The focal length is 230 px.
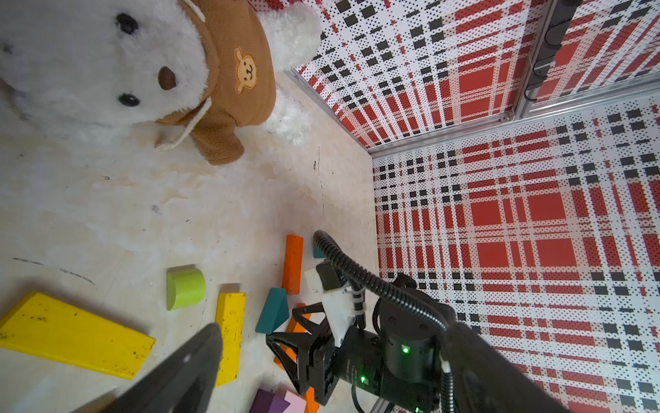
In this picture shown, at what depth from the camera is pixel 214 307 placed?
0.881ft

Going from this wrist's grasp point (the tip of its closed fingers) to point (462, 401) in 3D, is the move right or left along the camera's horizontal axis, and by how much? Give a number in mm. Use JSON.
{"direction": "right", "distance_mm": 46}

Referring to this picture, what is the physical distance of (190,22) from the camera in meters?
0.188

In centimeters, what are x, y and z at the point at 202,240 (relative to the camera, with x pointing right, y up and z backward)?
(-15.0, -3.9, -26.7)

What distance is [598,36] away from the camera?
1.437ft

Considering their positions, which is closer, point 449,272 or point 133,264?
point 133,264

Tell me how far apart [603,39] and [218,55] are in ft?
2.249

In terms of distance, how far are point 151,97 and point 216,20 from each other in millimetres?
94

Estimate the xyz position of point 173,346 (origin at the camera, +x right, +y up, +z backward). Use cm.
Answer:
(-15.8, -13.1, -22.9)

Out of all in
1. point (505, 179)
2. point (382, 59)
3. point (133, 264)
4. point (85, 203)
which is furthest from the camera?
point (505, 179)

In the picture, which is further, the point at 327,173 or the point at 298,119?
the point at 327,173

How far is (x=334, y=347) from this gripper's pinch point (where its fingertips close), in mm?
211

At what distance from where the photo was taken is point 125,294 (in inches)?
7.91

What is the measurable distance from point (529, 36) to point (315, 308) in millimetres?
604

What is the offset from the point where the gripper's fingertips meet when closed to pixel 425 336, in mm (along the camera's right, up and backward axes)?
(79, -56, -104)

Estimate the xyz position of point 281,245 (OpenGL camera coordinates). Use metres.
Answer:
(-0.084, -0.063, -0.377)

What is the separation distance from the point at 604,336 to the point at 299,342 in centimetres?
72.6

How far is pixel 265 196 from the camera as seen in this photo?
0.360m

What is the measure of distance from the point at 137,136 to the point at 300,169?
260mm

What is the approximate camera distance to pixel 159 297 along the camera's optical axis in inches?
8.77

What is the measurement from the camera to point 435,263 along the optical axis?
73.5cm

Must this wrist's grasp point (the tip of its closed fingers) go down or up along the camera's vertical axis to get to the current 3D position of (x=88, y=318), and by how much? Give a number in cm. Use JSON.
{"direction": "down", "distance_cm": 2.8}

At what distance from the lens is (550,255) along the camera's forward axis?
23.75 inches

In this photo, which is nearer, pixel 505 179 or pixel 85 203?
pixel 85 203

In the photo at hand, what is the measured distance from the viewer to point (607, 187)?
0.570 metres

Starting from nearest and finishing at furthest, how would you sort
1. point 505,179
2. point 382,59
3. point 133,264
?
point 133,264, point 382,59, point 505,179

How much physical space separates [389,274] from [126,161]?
74.8 centimetres
